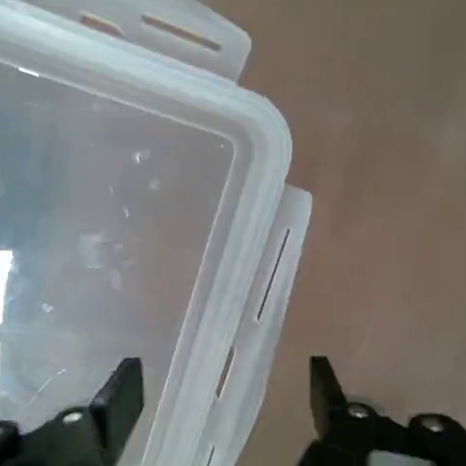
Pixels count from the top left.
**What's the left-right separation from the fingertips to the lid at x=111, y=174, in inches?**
3.0 inches left

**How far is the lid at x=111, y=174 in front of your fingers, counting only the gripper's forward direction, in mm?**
About 85 millimeters

